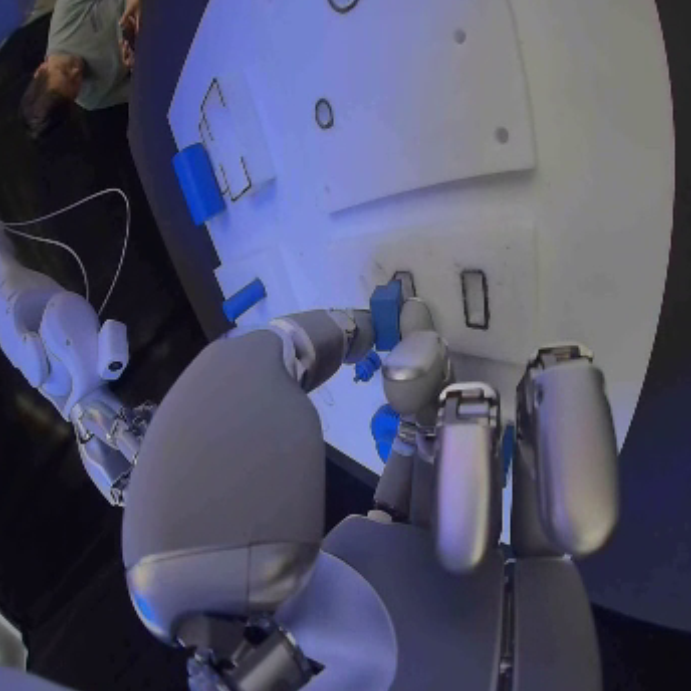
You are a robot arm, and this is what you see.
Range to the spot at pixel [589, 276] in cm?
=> 7.9 centimeters
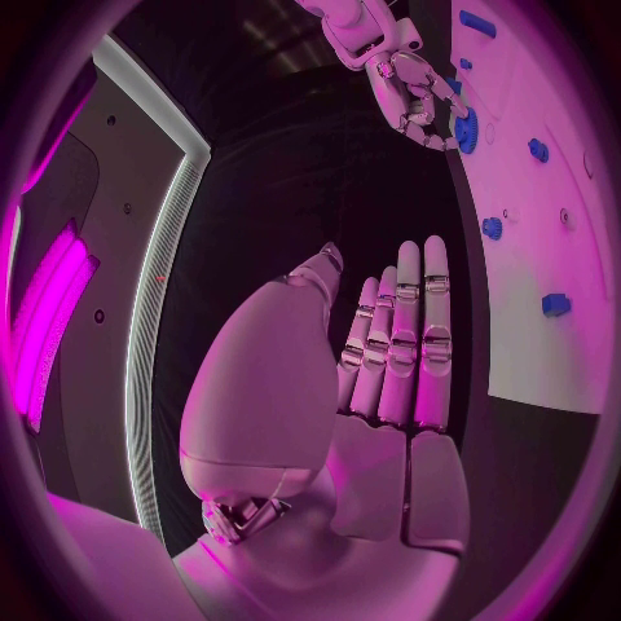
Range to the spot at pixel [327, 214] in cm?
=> 74.1 centimeters
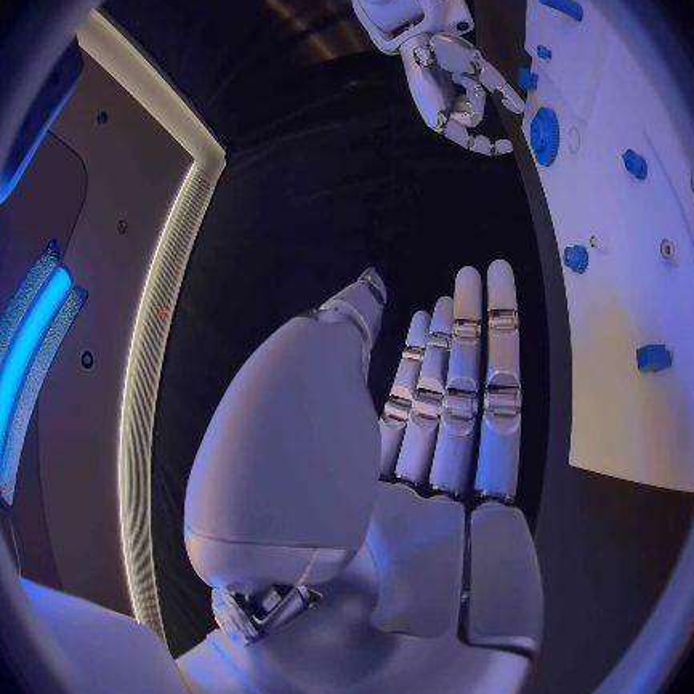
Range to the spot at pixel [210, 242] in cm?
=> 110.2 centimeters
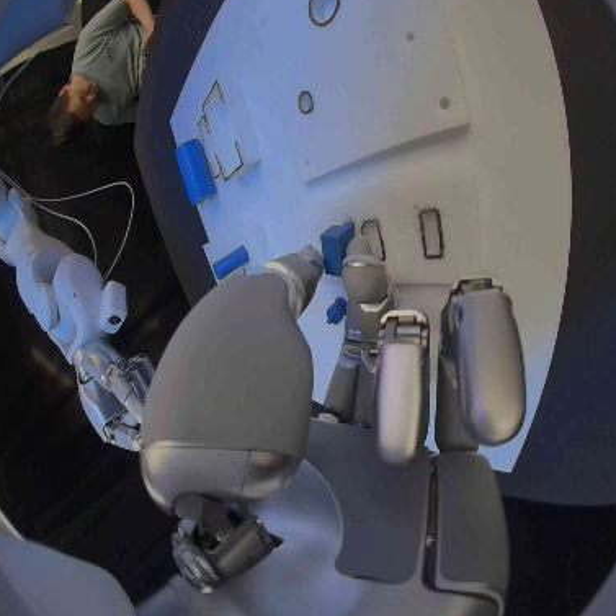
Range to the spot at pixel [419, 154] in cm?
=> 9.9 centimeters
